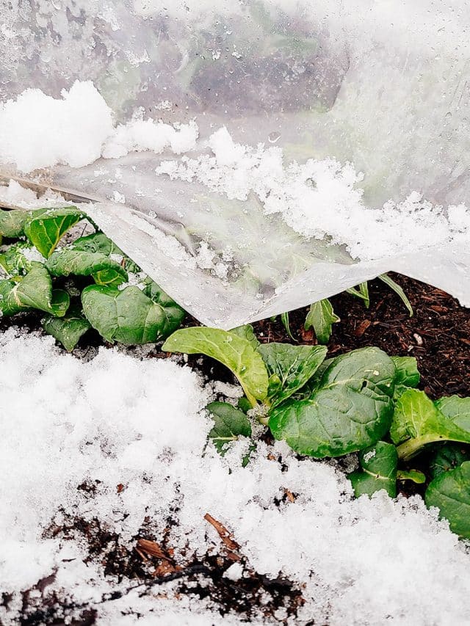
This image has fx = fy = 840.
Q: What is the distance between the camera and the leafy green at [341, 406]?
A: That's 25.4 in.
Q: dist the surface at [141, 247] to the leafy green at [341, 406]?
A: I get 8.5 in.
Q: The surface at [141, 247] closer than 60 in to the lens? (Y/N)
A: Y
Q: Estimate how far from the lens the surface at [208, 21] is.
A: Approximately 27.6 in.
Q: Taking depth into account, what's the distance between the surface at [110, 115] and the surface at [292, 525]?
A: Close to 14.9 in.
Q: Checking: how far is the surface at [292, 525] from my camera right now?
A: 25.4 in or so.
Q: What's the range from the camera to the surface at [110, 115]?
A: It's 28.7 in away.
